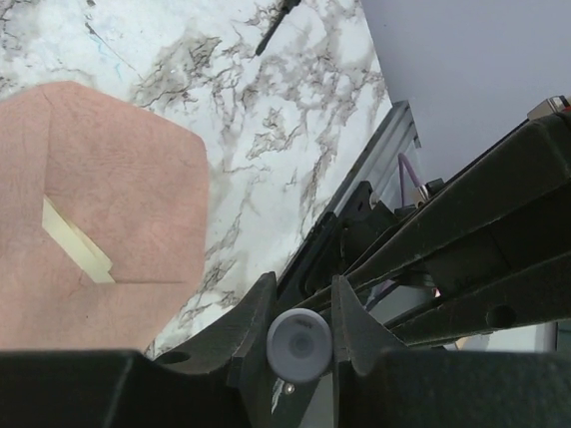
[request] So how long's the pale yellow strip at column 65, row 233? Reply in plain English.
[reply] The longest side of the pale yellow strip at column 65, row 233 is approximately 2.3 inches.
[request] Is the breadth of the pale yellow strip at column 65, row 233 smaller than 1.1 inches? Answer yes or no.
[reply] yes
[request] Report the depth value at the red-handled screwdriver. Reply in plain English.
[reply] The distance between the lens and the red-handled screwdriver is 15.5 inches.
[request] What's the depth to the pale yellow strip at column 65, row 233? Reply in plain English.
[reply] Relative to the camera, the pale yellow strip at column 65, row 233 sits at a depth of 8.8 inches.
